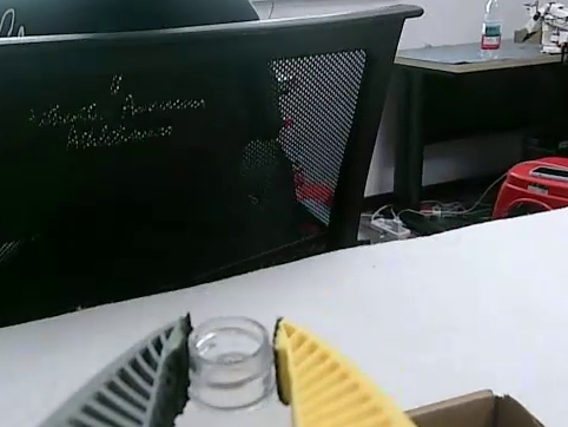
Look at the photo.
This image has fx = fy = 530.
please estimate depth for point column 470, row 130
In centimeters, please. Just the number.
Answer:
232.2
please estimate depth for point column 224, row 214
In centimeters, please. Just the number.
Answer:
53.5
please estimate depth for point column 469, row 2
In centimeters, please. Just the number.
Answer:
237.0
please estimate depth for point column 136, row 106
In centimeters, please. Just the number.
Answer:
42.3
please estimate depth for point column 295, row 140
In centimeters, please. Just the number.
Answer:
54.0
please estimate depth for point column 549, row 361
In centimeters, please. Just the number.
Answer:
31.6
